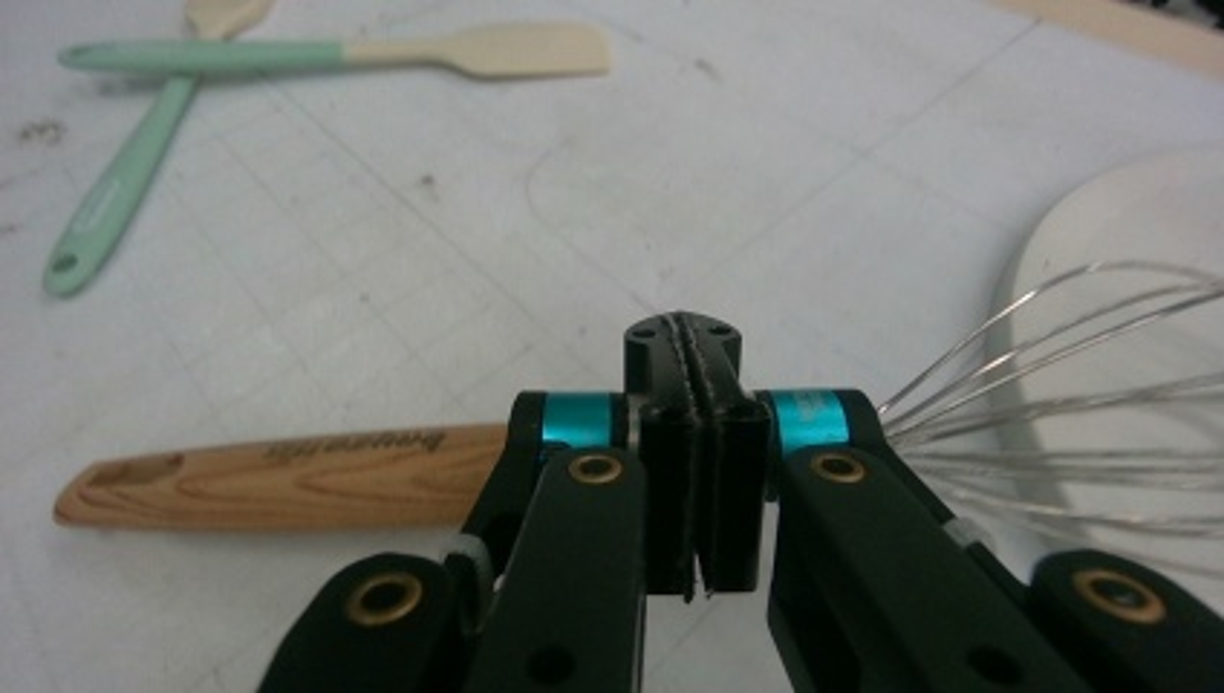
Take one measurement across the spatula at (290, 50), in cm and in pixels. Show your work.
Physical size ≈ 20.8 cm
Opposite edges: (64, 50), (607, 50)
Size in pixels = 607 − 64 = 543 px
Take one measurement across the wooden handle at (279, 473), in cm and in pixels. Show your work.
Physical size ≈ 1.7 cm
Opposite edges: (278, 443), (283, 527)
Size in pixels = √((283 − 278)² + (527 − 443)²) = 84 px
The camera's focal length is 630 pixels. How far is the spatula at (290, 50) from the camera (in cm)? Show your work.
Depth = focal length × physical size ÷ size in pixels = 630 × 20.8 ÷ 543 = 24.1 cm
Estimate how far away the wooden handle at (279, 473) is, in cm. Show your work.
Depth = focal length × physical size ÷ size in pixels = 630 × 1.7 ÷ 84 = 12.8 cm
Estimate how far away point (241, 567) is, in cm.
13.4
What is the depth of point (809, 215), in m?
0.195
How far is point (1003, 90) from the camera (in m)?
0.232
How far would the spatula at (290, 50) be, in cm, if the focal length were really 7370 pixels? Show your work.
Depth = focal length × physical size ÷ size in pixels = 7370 × 20.8 ÷ 543 = 282.3 cm
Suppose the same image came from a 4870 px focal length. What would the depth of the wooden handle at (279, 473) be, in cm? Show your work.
Depth = focal length × physical size ÷ size in pixels = 4870 × 1.7 ÷ 84 = 98.6 cm
